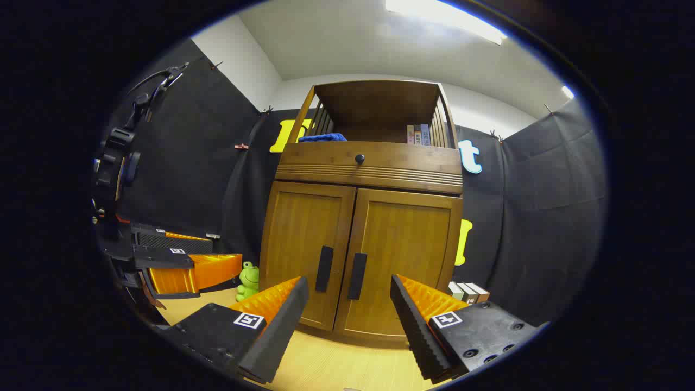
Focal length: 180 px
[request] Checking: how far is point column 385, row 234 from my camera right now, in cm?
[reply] 42.0 cm
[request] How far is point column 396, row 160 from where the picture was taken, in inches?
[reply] 18.3 in
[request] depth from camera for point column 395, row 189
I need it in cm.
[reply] 44.9 cm
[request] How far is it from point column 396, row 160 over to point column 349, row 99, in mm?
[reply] 573 mm
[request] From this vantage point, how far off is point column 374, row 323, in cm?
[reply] 36.4 cm
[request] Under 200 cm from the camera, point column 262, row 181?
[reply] yes
